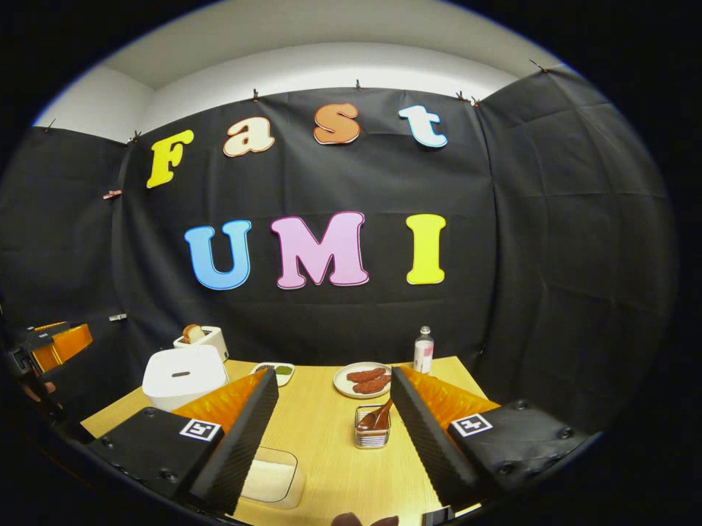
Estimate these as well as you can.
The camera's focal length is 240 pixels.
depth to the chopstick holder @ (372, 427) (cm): 37.6
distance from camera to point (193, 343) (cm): 67.7
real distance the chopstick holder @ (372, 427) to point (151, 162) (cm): 143.7
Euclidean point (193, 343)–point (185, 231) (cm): 53.7
